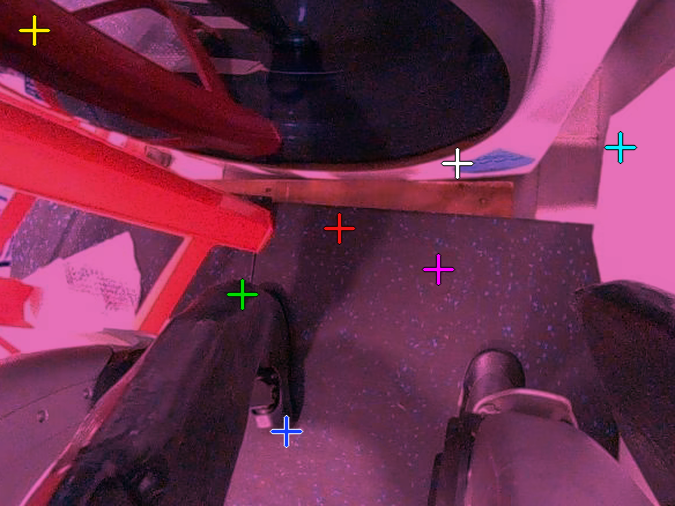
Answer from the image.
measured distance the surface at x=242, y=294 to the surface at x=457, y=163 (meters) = 0.51
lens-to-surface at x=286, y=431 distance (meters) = 0.62
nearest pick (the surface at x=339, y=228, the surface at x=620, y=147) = surface at x=620, y=147
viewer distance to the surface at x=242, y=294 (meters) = 0.09
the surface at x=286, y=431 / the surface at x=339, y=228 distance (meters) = 0.28
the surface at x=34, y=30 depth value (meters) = 0.36
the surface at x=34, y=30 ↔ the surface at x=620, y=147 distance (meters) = 0.43
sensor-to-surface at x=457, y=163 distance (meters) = 0.55
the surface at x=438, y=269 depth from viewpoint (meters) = 0.61
